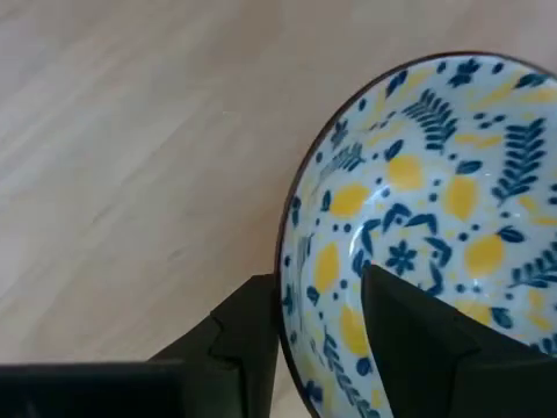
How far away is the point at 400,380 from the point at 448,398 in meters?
0.02

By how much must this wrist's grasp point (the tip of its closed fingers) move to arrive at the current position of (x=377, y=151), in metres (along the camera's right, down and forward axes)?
(0.024, -0.040, 0.023)

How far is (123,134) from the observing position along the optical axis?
0.14 metres

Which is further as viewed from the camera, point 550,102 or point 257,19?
point 257,19

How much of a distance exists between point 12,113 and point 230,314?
0.12 meters

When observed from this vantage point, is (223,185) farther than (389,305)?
Yes

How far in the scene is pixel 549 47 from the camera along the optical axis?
0.621 feet

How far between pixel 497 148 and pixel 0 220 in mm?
179

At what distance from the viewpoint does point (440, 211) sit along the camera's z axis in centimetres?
14.4

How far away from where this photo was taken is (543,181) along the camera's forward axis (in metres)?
0.13

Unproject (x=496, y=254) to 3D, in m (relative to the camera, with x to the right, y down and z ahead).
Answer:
(0.082, 0.017, 0.140)

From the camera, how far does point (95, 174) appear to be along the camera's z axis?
0.467 feet

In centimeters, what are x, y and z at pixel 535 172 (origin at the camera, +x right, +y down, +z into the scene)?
(9.0, -1.3, 13.0)

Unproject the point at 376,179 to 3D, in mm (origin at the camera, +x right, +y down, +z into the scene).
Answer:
(37, -11, 140)

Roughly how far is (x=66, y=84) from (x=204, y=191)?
6.4cm

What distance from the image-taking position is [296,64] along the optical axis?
16.0 centimetres

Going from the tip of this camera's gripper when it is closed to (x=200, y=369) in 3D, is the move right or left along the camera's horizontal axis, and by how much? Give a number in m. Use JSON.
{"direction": "left", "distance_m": 0.019}

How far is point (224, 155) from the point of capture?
0.503 feet

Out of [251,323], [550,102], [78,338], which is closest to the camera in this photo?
[251,323]

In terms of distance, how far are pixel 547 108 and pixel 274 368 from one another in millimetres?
116

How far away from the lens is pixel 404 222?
143 mm

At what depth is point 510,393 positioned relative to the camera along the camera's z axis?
0.05 meters

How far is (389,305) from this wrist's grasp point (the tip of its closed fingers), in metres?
0.03

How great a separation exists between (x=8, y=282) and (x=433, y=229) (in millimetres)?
159

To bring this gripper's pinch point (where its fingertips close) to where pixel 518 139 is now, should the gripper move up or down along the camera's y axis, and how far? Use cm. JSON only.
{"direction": "up", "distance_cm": 4.4}

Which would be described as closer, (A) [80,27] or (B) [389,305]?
(B) [389,305]

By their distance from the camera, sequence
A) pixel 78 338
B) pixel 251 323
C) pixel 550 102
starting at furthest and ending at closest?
pixel 78 338 → pixel 550 102 → pixel 251 323
